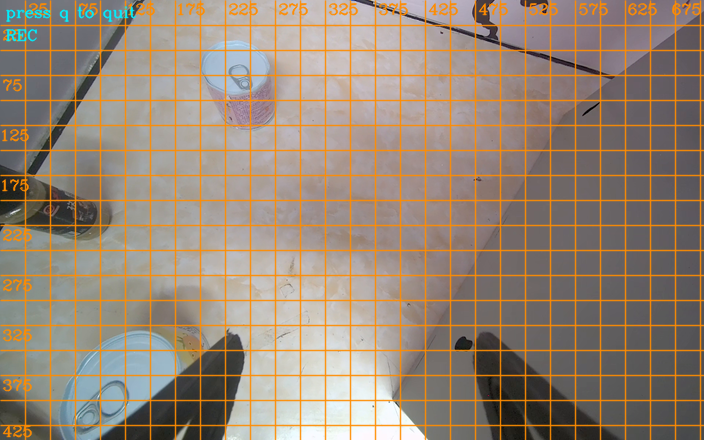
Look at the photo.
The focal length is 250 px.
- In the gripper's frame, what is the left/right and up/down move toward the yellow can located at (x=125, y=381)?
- left 0.168 m, then down 0.099 m
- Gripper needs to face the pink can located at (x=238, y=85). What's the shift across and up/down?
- left 0.129 m, then up 0.080 m
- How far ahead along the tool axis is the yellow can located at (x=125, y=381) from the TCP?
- around 0.050 m
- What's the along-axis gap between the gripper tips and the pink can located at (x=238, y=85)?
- around 0.246 m
